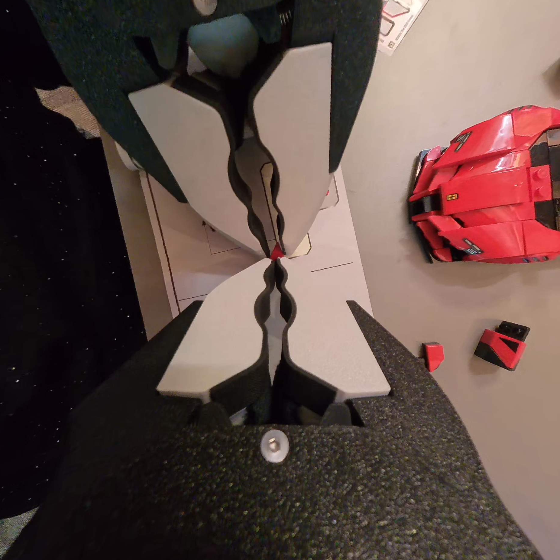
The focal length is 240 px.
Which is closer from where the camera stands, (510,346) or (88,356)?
(510,346)

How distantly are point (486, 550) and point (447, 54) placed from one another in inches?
8.11

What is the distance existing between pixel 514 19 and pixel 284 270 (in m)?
0.19

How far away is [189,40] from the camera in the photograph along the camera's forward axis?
82mm

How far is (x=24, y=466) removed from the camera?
0.17 m

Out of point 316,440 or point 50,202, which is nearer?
point 316,440

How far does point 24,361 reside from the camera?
14.5cm

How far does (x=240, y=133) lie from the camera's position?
102mm

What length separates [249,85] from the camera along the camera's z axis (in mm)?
85

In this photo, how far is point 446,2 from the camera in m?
0.14

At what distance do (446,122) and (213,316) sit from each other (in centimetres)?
16.5

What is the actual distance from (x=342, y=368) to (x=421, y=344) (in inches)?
3.93

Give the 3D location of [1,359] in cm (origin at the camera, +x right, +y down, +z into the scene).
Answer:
(-15.5, 4.4, 13.7)

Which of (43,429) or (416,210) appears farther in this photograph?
(43,429)

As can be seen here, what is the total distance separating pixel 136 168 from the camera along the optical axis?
14.9 centimetres

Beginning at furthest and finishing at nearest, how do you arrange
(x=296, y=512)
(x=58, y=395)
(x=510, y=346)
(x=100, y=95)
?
1. (x=58, y=395)
2. (x=510, y=346)
3. (x=100, y=95)
4. (x=296, y=512)

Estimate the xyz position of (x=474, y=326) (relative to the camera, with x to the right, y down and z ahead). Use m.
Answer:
(0.113, 0.026, 0.140)

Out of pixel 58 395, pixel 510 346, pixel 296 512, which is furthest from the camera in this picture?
pixel 58 395

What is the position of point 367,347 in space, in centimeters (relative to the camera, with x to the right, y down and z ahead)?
(2.8, 2.1, 7.7)

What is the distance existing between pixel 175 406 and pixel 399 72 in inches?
7.74

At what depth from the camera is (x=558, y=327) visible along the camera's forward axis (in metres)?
0.14

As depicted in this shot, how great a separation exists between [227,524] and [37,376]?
0.18m

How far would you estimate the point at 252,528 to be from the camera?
0.133 feet
